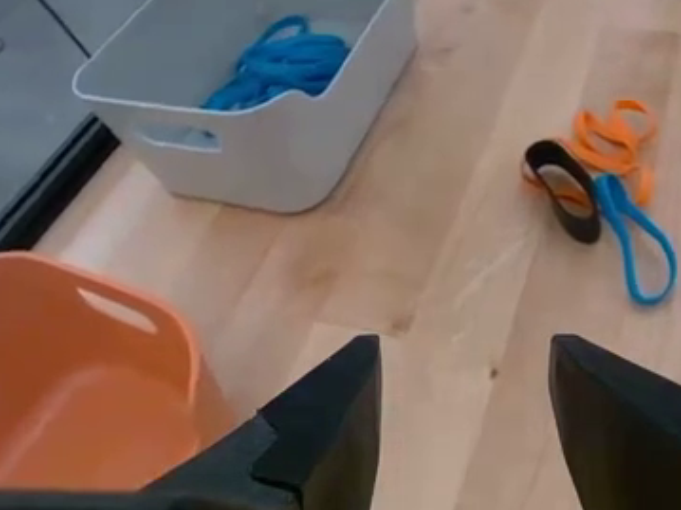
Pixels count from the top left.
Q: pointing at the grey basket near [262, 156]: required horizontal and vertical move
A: Getting the TCP in line with the grey basket near [262, 156] takes 85 mm to the left and 1 mm up.
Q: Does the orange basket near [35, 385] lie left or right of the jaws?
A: For alignment with the orange basket near [35, 385], the direction of travel is left.
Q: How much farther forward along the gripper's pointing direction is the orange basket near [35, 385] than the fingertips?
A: Looking down the gripper's axis, the fingertips are behind the orange basket near [35, 385] by 161 mm.
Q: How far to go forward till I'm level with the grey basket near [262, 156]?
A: The remaining forward travel before the fingers are even with the grey basket near [262, 156] is 213 mm.
